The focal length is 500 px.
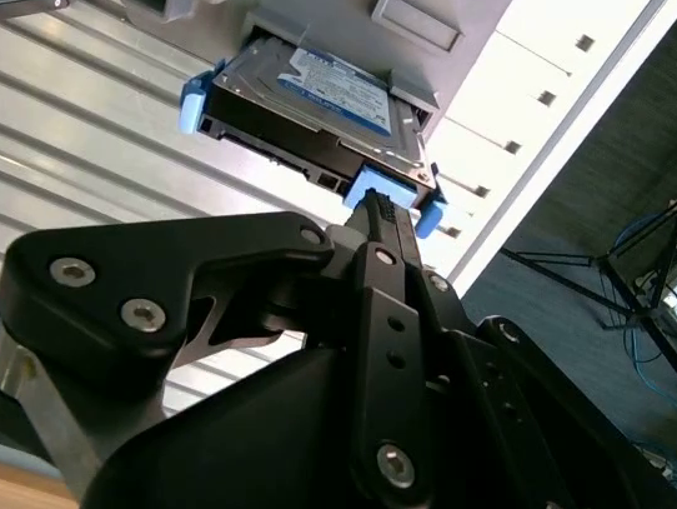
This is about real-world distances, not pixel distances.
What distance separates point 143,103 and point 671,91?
1184 millimetres

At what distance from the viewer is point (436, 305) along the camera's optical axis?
0.373ft

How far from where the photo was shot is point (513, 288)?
55.60 inches

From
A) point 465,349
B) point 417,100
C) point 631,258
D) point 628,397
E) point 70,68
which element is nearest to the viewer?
point 465,349

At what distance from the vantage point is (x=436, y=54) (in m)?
0.317

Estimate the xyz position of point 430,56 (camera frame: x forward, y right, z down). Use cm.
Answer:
(31.9, 6.0, -12.8)

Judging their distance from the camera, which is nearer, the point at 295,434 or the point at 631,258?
the point at 295,434

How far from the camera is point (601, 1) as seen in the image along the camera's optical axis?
304 mm

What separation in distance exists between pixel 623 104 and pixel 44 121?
1174mm

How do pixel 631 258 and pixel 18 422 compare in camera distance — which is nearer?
pixel 18 422

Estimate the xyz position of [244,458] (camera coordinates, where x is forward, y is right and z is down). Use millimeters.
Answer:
(63, -12, 26)

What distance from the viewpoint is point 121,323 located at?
0.071 metres

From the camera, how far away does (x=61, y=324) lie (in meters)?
0.069

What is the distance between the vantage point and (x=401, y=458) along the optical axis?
6.6 cm

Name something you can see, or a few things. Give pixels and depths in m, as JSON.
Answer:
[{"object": "disk", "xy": [322, 98], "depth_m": 0.233}]

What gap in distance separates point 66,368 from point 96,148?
13.71 inches

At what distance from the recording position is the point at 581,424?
3.69 inches

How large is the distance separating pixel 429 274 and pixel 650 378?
1.754 meters
